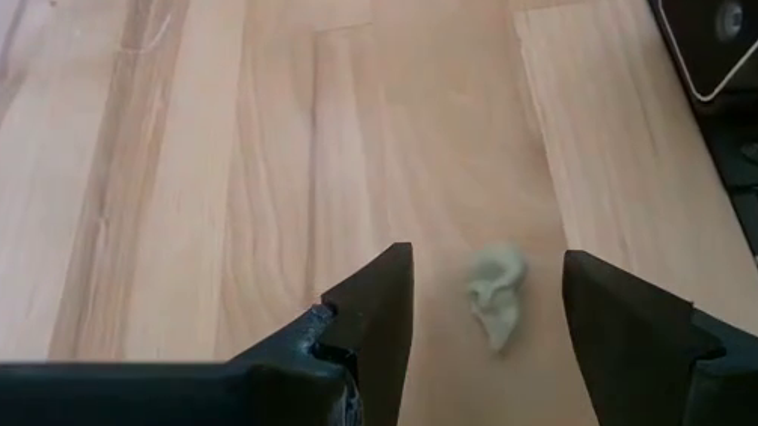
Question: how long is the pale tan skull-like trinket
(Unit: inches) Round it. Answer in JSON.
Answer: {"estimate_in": 1}

